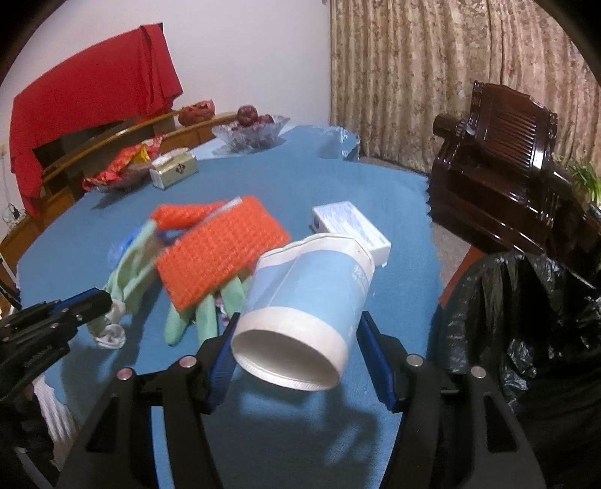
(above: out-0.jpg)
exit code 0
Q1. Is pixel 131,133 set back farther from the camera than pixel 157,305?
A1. yes

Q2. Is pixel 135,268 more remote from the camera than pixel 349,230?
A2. no

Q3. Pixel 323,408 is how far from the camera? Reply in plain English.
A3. I'd say 14.8 cm.

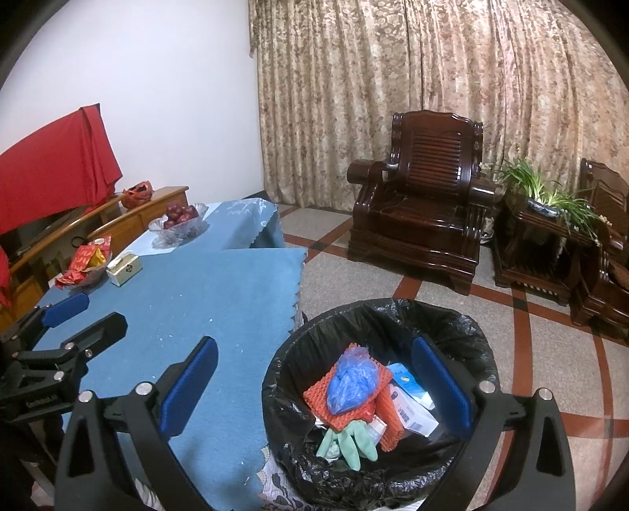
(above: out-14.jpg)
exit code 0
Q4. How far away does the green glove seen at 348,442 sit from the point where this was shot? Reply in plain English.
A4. Looks like 30.8 cm.

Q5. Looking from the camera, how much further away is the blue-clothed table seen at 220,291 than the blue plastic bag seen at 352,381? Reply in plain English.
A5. It's 20.8 cm farther away.

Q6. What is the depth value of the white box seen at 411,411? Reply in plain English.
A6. Close to 30.4 cm.

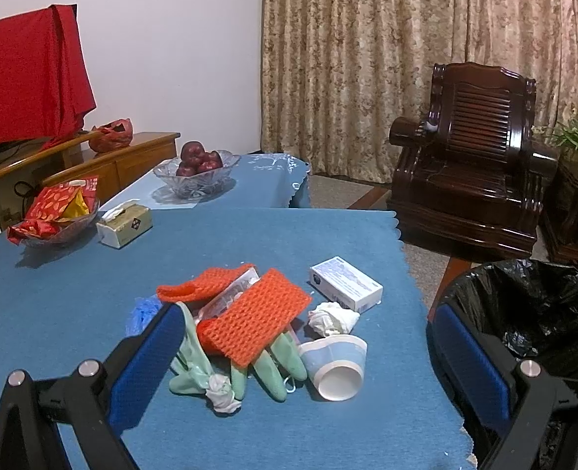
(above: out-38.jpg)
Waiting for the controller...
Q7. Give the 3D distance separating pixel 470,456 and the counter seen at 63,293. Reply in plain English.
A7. Somewhere around 69.2 cm.

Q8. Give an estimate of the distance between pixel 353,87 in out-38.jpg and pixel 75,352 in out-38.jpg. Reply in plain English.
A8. Best guess: 240.3 cm.

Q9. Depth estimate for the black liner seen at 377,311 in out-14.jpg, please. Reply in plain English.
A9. Roughly 42.7 cm from the viewpoint.

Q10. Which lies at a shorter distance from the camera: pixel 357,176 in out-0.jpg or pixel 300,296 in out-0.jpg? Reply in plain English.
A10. Pixel 300,296 in out-0.jpg is in front.

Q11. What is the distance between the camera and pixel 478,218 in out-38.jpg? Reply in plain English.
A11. Estimated at 123.1 cm.

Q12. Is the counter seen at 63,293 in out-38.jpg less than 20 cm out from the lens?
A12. no

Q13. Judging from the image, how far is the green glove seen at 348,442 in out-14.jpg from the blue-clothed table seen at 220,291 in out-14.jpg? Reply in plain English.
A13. Estimated: 43.4 cm.

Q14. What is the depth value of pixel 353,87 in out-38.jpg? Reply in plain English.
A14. Its depth is about 216.3 cm.

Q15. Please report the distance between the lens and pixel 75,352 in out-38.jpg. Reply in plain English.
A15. Approximately 35.2 cm.

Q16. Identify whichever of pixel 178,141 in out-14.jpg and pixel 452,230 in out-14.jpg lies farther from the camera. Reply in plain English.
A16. It would be pixel 178,141 in out-14.jpg.

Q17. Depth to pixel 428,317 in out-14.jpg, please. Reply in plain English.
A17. Roughly 39.2 cm from the viewpoint.

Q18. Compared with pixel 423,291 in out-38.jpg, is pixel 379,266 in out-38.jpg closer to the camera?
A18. yes

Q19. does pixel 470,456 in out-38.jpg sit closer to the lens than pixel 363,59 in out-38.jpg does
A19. yes

